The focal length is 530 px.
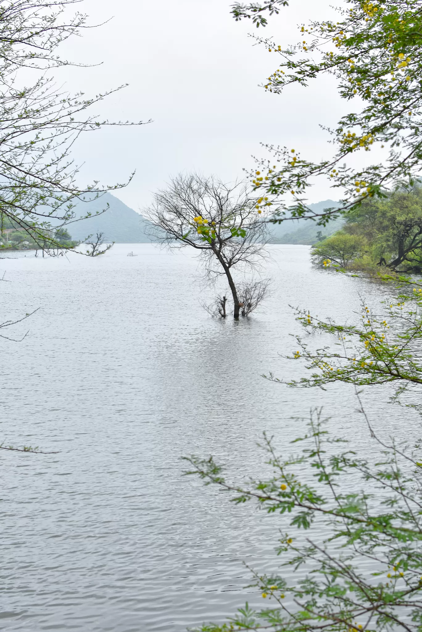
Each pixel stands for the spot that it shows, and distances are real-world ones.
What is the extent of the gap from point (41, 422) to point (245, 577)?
25.2 ft

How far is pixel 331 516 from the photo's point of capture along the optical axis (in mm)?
7387

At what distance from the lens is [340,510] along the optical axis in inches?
115

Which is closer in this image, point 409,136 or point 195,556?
point 409,136

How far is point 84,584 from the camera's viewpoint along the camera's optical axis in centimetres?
688

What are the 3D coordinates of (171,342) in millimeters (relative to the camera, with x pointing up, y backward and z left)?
(-1158, -22703, 1697)

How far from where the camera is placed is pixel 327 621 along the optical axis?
4.85 m

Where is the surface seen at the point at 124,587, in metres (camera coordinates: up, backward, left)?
(-3.53, -6.83, 1.13)

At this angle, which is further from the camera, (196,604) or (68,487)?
(68,487)

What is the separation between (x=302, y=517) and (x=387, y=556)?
64cm

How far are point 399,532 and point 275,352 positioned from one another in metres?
17.7

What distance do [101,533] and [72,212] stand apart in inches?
193

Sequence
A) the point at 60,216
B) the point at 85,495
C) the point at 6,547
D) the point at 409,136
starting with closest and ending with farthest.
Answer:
the point at 409,136 → the point at 60,216 → the point at 6,547 → the point at 85,495

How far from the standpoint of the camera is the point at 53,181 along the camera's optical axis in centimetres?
623

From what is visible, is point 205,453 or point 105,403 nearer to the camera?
point 205,453

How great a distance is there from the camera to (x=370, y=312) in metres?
8.49

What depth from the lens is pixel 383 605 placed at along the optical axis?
278 centimetres

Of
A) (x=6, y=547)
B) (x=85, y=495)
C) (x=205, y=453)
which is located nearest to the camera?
(x=6, y=547)

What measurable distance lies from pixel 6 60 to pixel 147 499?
7.02 m

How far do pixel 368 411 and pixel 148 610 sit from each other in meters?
8.55

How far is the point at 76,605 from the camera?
6.48 meters

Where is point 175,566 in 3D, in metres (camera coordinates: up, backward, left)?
(-3.44, -7.21, 0.48)

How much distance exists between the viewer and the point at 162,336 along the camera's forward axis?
24.1 metres
